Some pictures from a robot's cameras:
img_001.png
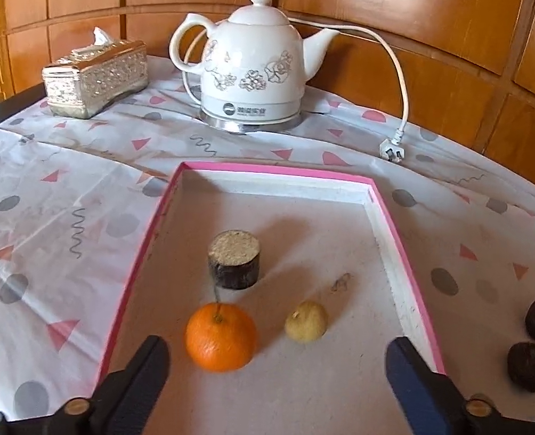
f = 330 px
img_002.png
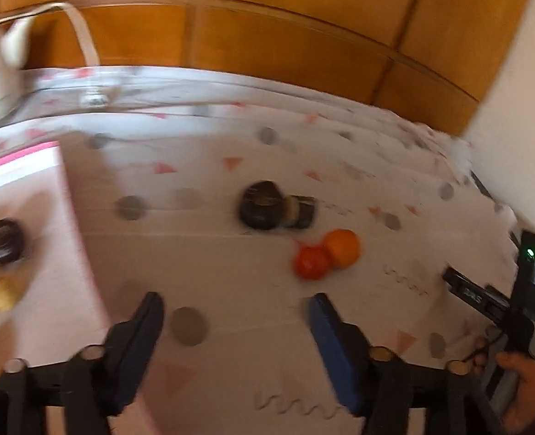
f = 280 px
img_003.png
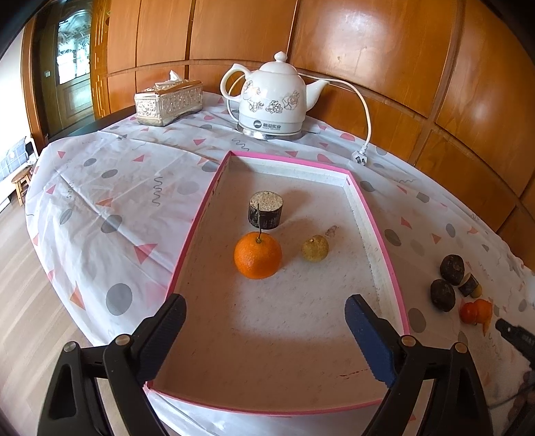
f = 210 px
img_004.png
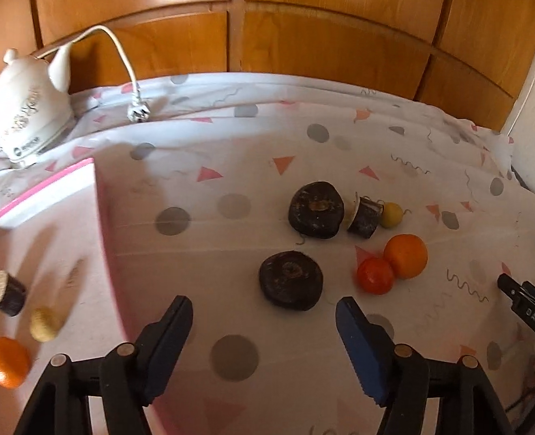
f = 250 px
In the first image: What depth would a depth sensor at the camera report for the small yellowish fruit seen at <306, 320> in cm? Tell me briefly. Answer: The small yellowish fruit seen at <306, 320> sits about 18.7cm away.
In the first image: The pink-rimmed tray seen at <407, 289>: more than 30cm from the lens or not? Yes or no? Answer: No
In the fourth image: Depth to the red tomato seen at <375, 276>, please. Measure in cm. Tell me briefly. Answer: Depth: 16.6cm.
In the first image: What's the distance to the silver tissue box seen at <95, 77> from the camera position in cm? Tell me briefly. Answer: It's about 44.4cm away.
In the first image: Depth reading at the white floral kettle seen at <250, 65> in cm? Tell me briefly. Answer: Somewhere near 37.8cm.
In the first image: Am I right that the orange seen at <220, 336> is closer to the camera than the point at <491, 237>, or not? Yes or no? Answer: Yes
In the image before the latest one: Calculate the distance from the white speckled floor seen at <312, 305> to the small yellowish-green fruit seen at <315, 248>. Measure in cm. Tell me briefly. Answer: I get 5.2cm.
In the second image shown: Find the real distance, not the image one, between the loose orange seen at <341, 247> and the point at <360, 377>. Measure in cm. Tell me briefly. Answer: Roughly 18.4cm.
